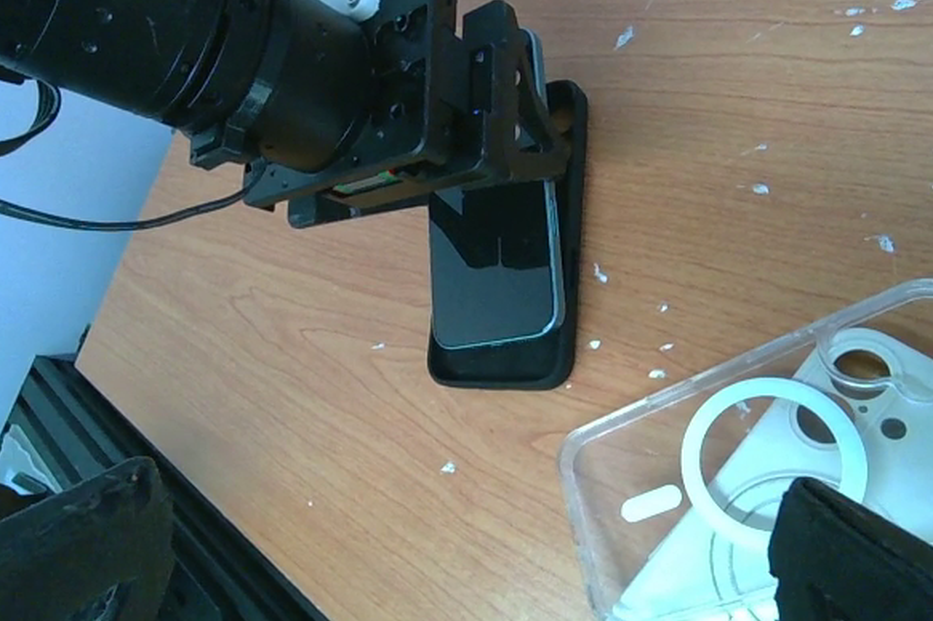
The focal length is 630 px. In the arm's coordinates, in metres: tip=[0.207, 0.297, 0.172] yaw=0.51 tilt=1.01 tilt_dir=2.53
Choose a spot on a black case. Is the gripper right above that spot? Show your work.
Black case: pixel (500, 367)
Spot straight below the gripper: (728, 517)
Error right in the image: about -0.095 m
Error up in the image: about 0.068 m
Image right, in the arm's axes = (cos(yaw), sin(yaw)) = (cos(0.51), sin(0.51)) = (0.873, 0.488)
Image up, in the arm's axes = (-sin(yaw), cos(yaw)) = (-0.488, 0.873)
Move = error right * image right + error up * image up = -0.095 * (0.873, 0.488) + 0.068 * (-0.488, 0.873) = (-0.116, 0.013) m
New position = tip + move = (0.207, 0.297) + (-0.116, 0.013) = (0.091, 0.310) m
Distance to move = sqrt((-0.116)^2 + 0.013^2) = 0.117 m
Lined up (within 0.02 m)? 0.117 >= 0.02, so no
